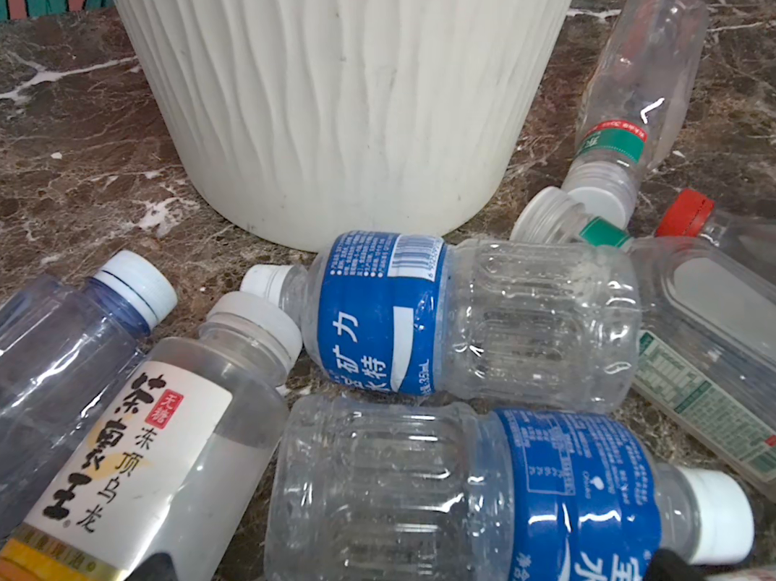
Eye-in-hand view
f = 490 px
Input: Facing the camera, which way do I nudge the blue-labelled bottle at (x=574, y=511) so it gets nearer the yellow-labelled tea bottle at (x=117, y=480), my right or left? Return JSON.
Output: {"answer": "right"}
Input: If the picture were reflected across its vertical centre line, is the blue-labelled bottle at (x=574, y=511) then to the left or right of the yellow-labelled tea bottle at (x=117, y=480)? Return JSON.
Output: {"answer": "left"}
